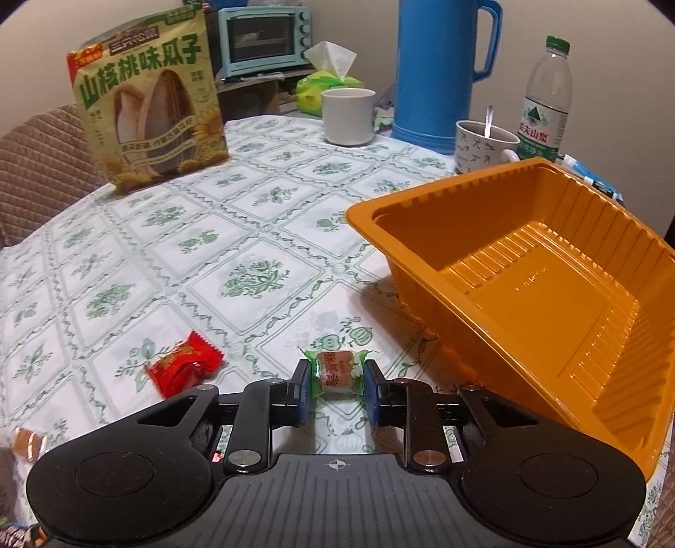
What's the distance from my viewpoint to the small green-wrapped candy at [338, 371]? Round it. 13 cm
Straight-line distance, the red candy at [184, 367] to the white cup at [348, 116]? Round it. 40 cm
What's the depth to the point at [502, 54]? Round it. 67 cm
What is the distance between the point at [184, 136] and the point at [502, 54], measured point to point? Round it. 94 cm
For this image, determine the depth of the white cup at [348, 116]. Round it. 41 cm
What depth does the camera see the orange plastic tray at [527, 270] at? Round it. 24 cm
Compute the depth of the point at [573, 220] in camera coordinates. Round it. 26 cm
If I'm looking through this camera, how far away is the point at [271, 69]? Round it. 102 cm
